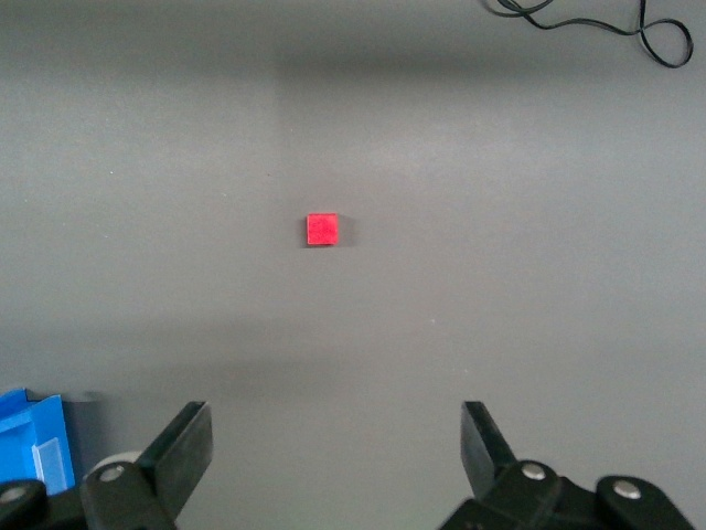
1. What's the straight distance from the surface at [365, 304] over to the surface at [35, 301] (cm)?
The direct distance between the surface at [365, 304] and the surface at [35, 301] works out to 44.3 centimetres.
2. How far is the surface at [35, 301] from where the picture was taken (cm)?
Looking through the camera, the surface at [35, 301] is about 56.7 centimetres away.
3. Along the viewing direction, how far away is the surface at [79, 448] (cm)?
The surface at [79, 448] sits 60.0 centimetres from the camera.
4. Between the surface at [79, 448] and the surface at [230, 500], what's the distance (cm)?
The 3D distance between the surface at [79, 448] and the surface at [230, 500] comes to 22.5 centimetres.
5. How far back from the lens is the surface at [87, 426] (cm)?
The surface at [87, 426] lies at roughly 59.5 centimetres from the camera.
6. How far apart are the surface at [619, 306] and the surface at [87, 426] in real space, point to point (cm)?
The direct distance between the surface at [619, 306] and the surface at [87, 426] works out to 76.8 centimetres.
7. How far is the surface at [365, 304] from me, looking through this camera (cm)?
Along the camera's viewing axis, the surface at [365, 304] is 58.2 centimetres out.
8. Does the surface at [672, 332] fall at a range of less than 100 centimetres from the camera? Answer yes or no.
yes
